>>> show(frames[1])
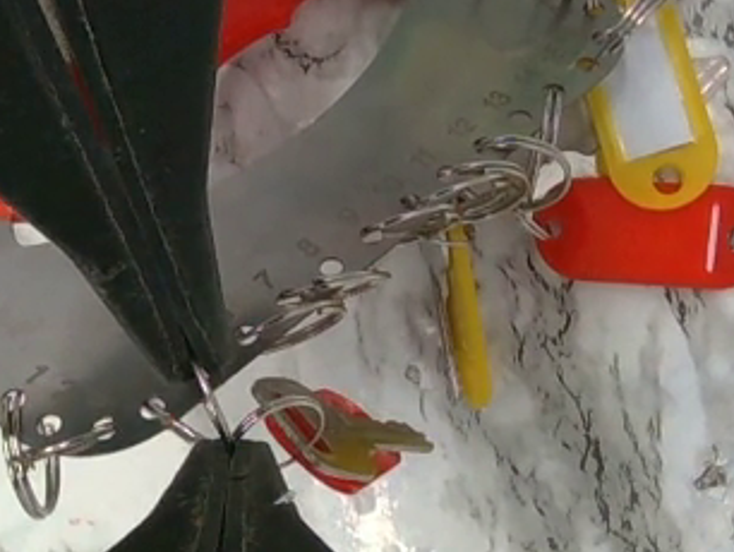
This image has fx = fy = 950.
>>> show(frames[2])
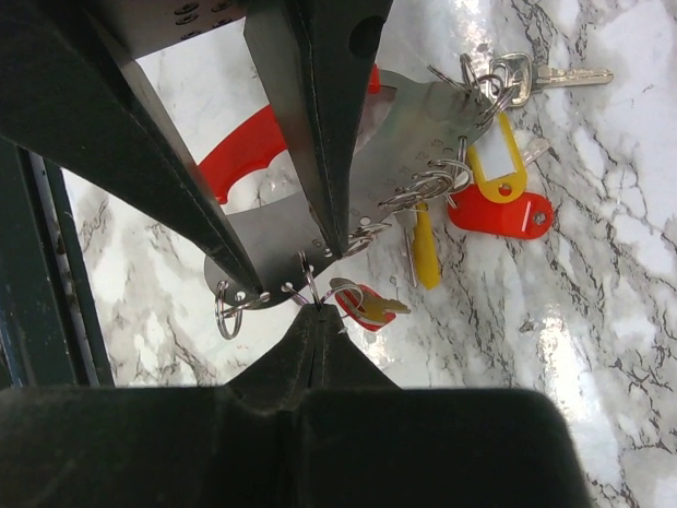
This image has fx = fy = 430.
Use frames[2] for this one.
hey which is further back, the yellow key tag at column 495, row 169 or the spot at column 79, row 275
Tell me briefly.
Looks like the spot at column 79, row 275.
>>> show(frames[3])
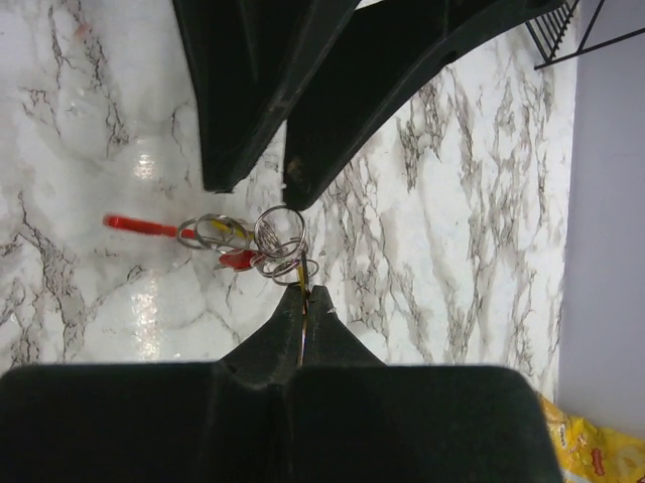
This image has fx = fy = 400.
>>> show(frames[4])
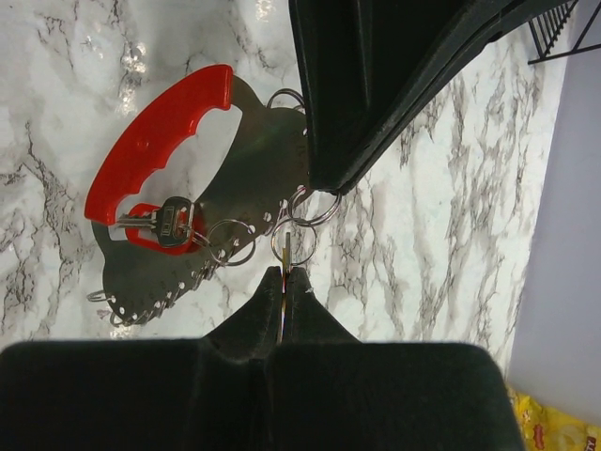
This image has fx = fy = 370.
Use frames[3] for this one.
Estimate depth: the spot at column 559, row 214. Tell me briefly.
Roughly 0.567 meters.
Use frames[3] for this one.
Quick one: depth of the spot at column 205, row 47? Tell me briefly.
Estimated at 0.120 meters.
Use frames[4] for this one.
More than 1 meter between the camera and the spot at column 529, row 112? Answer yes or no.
no
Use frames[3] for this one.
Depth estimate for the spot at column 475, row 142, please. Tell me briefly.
Estimated at 0.454 meters.
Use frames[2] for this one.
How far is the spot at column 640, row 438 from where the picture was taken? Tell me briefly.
I'd estimate 0.199 meters.
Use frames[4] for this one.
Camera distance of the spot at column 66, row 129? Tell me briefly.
It's roughly 0.222 meters from the lens.
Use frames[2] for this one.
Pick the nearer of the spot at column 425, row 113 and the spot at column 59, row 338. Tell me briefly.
The spot at column 425, row 113 is closer.
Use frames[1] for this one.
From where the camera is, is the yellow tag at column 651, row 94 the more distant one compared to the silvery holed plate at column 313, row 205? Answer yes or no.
yes
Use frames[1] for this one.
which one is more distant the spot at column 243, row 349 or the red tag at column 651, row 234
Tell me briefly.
Looks like the red tag at column 651, row 234.
